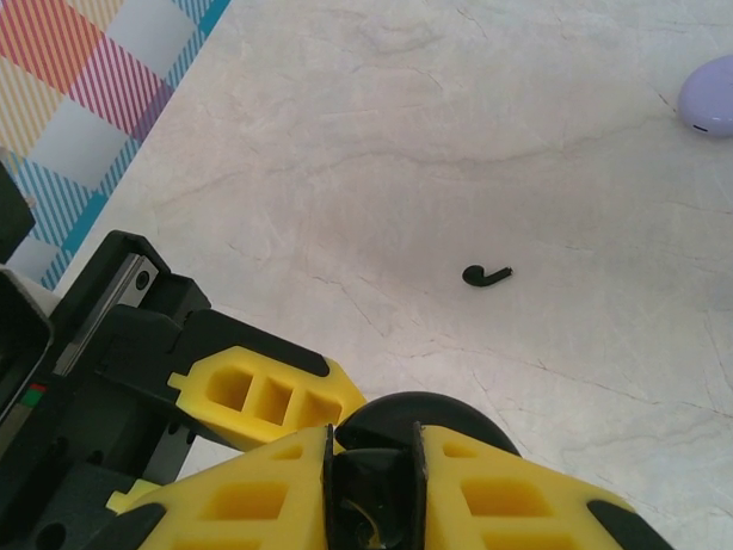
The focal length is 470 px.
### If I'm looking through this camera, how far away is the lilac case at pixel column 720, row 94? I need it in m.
Its depth is about 0.275 meters.

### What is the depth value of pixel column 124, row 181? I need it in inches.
22.4 inches, roughly.

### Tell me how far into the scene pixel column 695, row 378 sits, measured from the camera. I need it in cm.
About 25.3 centimeters from the camera.

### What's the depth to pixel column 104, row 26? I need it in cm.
Its depth is about 55.1 centimeters.

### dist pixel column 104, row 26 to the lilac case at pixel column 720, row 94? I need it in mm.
It's about 618 millimeters.

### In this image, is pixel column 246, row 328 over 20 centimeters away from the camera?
No

